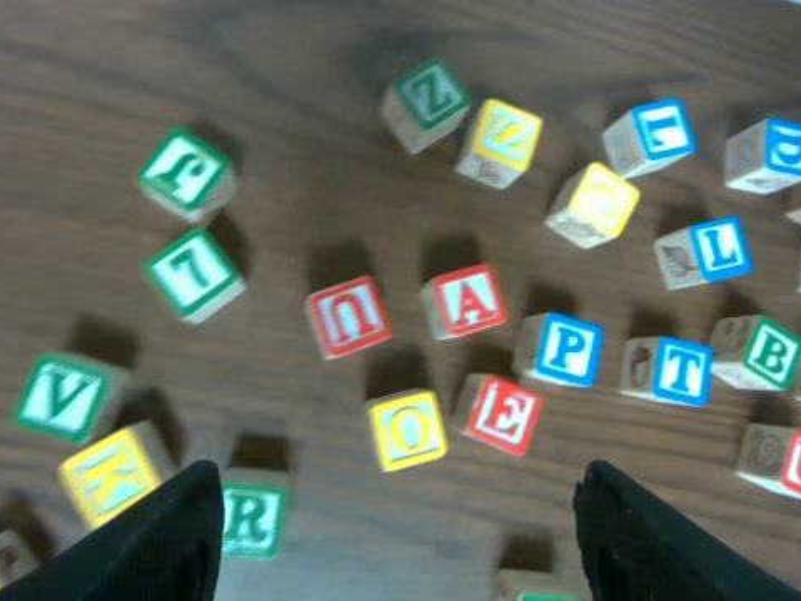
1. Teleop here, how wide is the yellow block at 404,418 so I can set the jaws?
1.2 inches
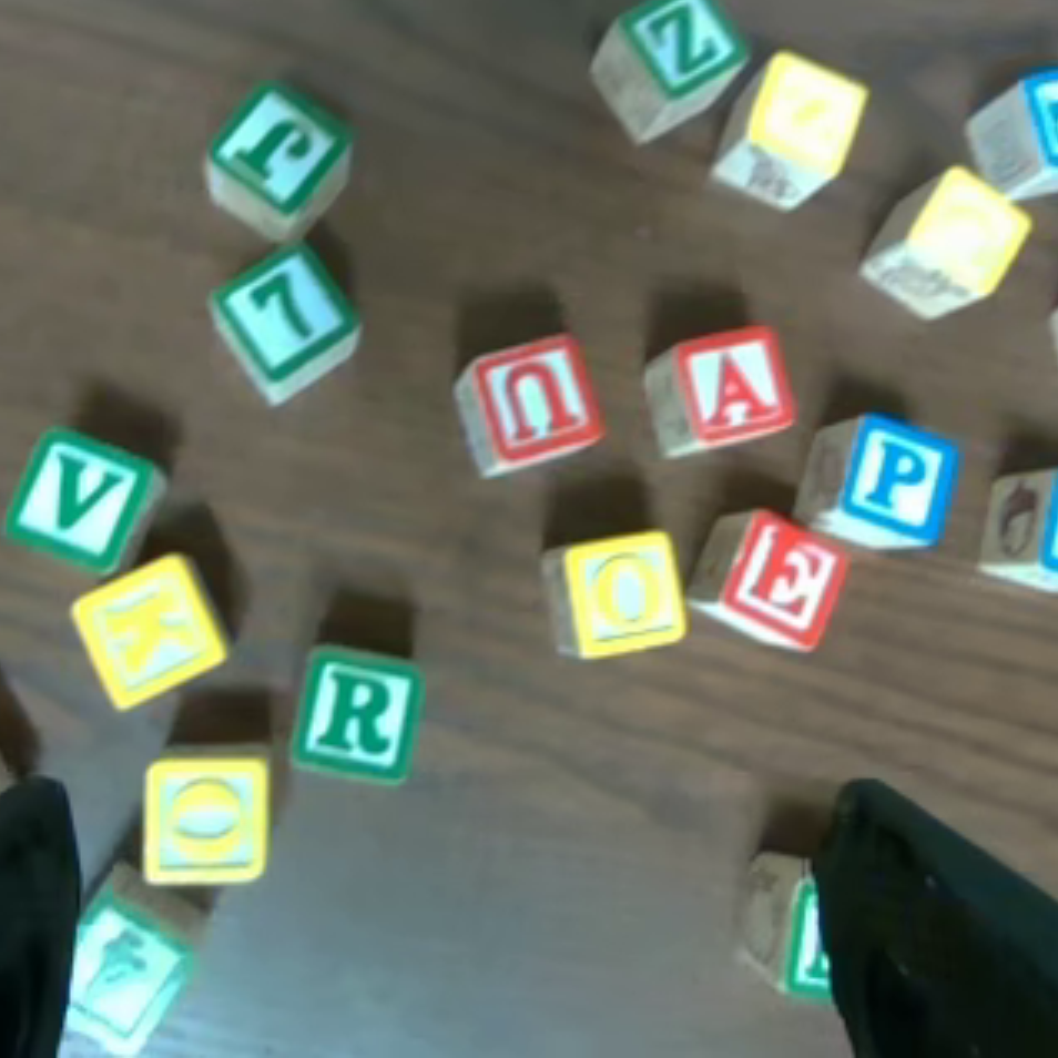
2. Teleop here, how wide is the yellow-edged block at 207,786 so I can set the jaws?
1.2 inches
